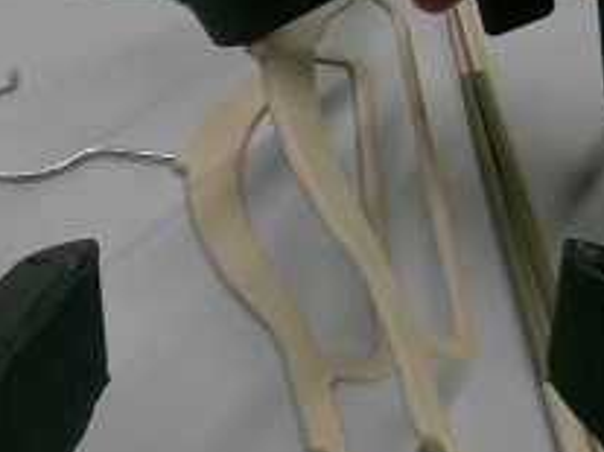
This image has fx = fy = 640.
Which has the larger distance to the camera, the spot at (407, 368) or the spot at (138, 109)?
That would be the spot at (138, 109).

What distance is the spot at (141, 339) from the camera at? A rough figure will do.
It's roughly 18 cm from the lens.

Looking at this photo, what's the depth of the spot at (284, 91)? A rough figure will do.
Looks like 18 cm.

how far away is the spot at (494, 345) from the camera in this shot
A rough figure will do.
I'd say 21 cm.

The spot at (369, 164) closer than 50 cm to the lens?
yes

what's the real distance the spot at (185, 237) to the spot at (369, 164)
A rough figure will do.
Somewhere around 8 cm.

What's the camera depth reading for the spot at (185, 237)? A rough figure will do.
About 21 cm.

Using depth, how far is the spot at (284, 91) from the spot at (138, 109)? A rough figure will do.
Approximately 8 cm.

